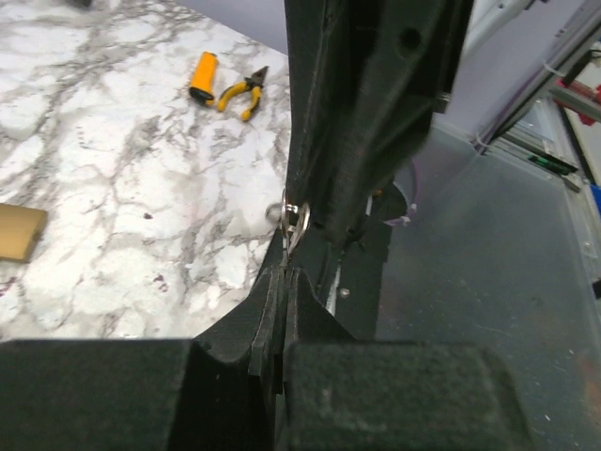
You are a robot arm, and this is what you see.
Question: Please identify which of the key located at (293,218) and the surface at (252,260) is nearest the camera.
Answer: The key located at (293,218).

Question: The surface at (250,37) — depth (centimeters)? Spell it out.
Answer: Seventy-one centimetres.

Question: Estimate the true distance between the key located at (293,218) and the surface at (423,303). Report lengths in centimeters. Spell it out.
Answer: Thirty-seven centimetres.

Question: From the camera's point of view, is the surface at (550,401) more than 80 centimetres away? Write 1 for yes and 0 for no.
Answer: 0

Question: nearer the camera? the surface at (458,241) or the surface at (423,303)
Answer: The surface at (423,303).

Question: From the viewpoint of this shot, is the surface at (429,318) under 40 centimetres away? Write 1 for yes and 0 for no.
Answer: 0

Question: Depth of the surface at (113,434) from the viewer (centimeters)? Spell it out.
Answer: Three centimetres.

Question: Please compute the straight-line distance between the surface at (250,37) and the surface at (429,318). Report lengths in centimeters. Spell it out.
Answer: Sixty-one centimetres.

